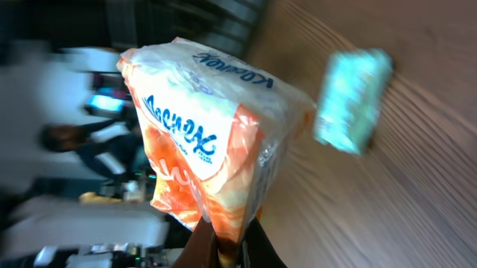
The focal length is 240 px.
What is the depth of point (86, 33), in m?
0.27
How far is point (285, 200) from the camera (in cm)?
39.2
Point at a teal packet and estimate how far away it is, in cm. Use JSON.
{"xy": [360, 68], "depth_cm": 27.5}
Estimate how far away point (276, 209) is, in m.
0.41
